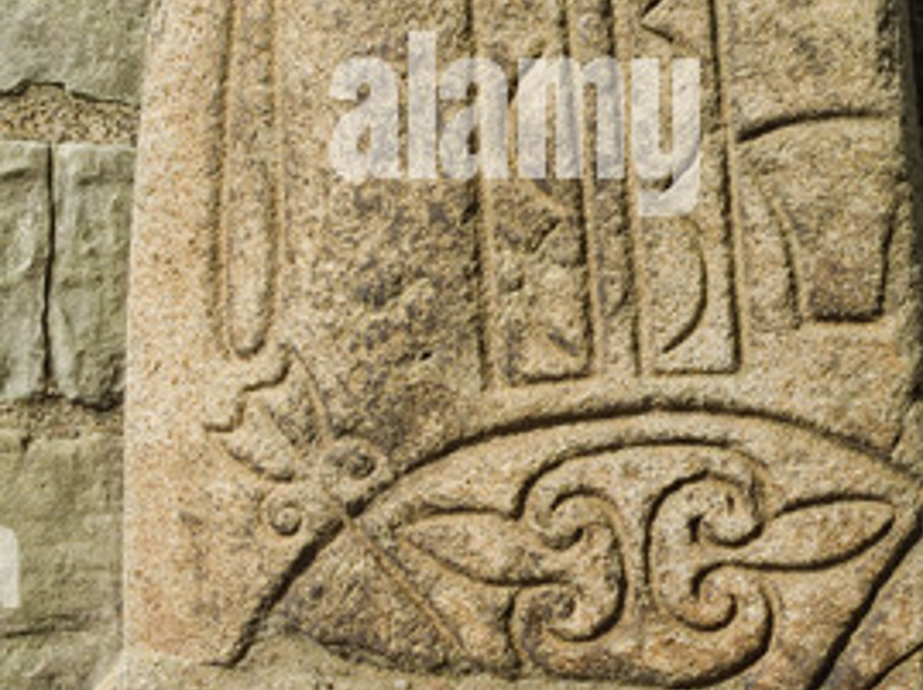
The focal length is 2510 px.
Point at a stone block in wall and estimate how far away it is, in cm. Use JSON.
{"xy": [90, 272], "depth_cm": 214.2}
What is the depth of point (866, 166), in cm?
182.2
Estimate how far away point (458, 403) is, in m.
1.836
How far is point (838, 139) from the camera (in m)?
1.823
